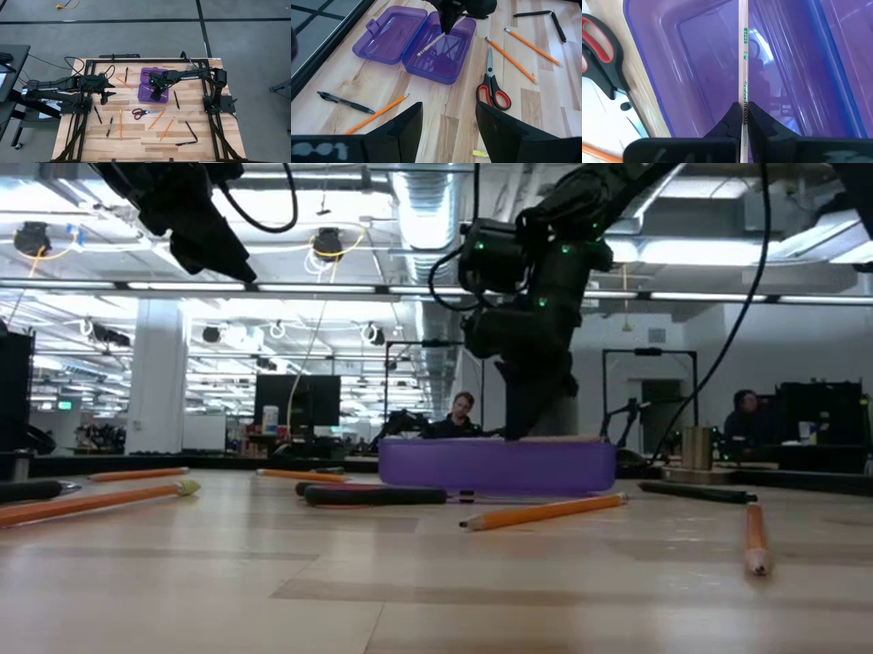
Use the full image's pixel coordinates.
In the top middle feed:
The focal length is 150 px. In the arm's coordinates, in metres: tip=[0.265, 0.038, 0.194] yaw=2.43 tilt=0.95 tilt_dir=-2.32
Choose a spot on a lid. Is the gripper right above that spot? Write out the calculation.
Lid: pixel (389, 31)
Spot straight below the gripper: (436, 152)
Error right in the image ≈ -0.143 m
Error up in the image ≈ 0.324 m
Image right, in the arm's axes = (cos(yaw), sin(yaw)) = (cos(2.43), sin(2.43)) = (-0.757, 0.653)
Image up, in the arm's axes = (-sin(yaw), cos(yaw)) = (-0.653, -0.757)
Move = error right × image right + error up × image up = -0.143 × (-0.757, 0.653) + 0.324 × (-0.653, -0.757) = (-0.103, -0.339) m
New position = tip + move = (0.265, 0.038) + (-0.103, -0.339) = (0.162, -0.301) m
Length of the move = √((-0.103)² + (-0.339)²) = 0.354 m
Lined up (within 0.02 m)? 0.354 ≥ 0.02, so no
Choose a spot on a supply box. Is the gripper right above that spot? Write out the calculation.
Supply box: pixel (441, 68)
Spot straight below the gripper: (436, 152)
Error right in the image ≈ 0.009 m
Error up in the image ≈ 0.195 m
Image right, in the arm's axes = (cos(yaw), sin(yaw)) = (cos(2.43), sin(2.43)) = (-0.757, 0.653)
Image up, in the arm's axes = (-sin(yaw), cos(yaw)) = (-0.653, -0.757)
Move = error right × image right + error up × image up = 0.009 × (-0.757, 0.653) + 0.195 × (-0.653, -0.757) = (-0.134, -0.142) m
New position = tip + move = (0.265, 0.038) + (-0.134, -0.142) = (0.131, -0.104) m
Length of the move = √((-0.134)² + (-0.142)²) = 0.195 m
Lined up (within 0.02 m)? 0.195 ≥ 0.02, so no
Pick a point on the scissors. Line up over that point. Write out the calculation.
Scissors: pixel (492, 88)
Spot straight below the gripper: (436, 152)
Error right in the image ≈ 0.128 m
Error up in the image ≈ 0.137 m
Image right, in the arm's axes = (cos(yaw), sin(yaw)) = (cos(2.43), sin(2.43)) = (-0.757, 0.653)
Image up, in the arm's axes = (-sin(yaw), cos(yaw)) = (-0.653, -0.757)
Move = error right × image right + error up × image up = 0.128 × (-0.757, 0.653) + 0.137 × (-0.653, -0.757) = (-0.186, -0.020) m
New position = tip + move = (0.265, 0.038) + (-0.186, -0.020) = (0.079, 0.018) m
Length of the move = √((-0.186)² + (-0.020)²) = 0.187 m
Lined up to begin with (within 0.02 m)? 0.187 ≥ 0.02, so no
